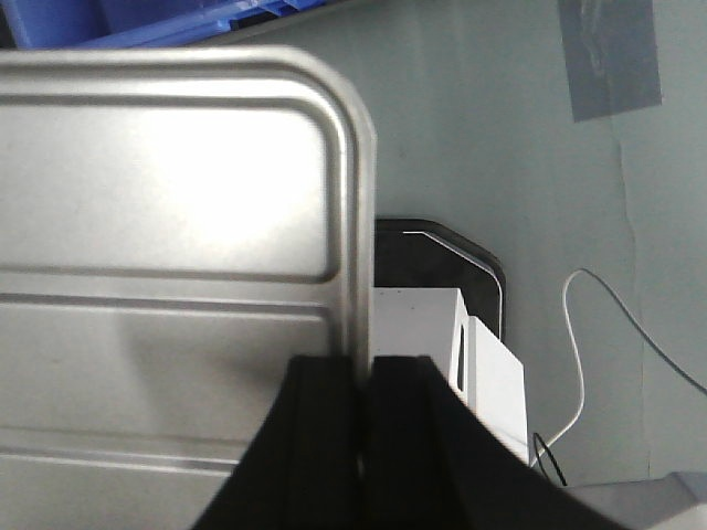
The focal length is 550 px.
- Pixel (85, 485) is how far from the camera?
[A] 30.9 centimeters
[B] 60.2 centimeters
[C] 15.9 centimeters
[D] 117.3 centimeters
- [C] 15.9 centimeters
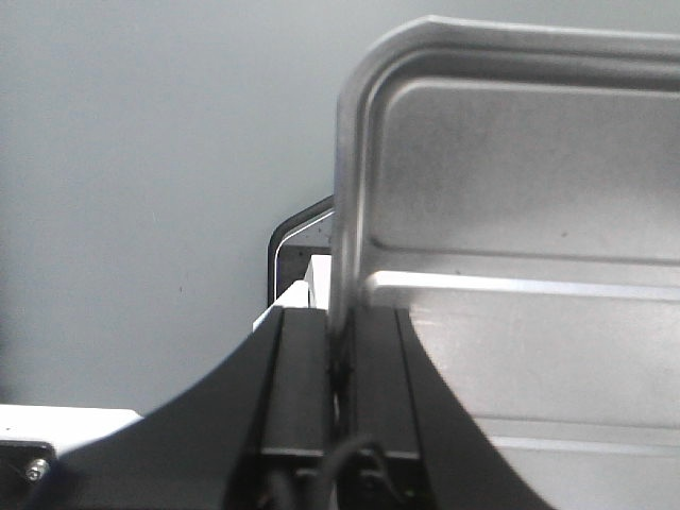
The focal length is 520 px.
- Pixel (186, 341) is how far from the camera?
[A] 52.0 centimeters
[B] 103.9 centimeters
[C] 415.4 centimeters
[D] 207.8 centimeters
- [B] 103.9 centimeters
